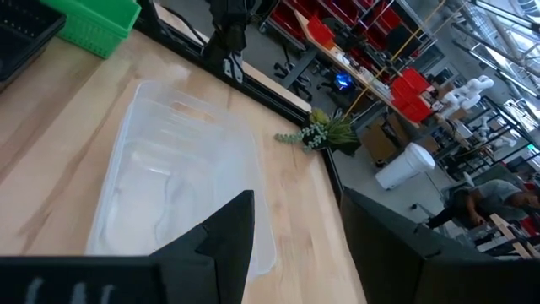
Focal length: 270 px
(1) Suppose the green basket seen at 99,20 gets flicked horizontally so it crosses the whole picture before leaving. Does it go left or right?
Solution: right
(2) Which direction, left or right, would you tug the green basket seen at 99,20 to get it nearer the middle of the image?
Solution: right
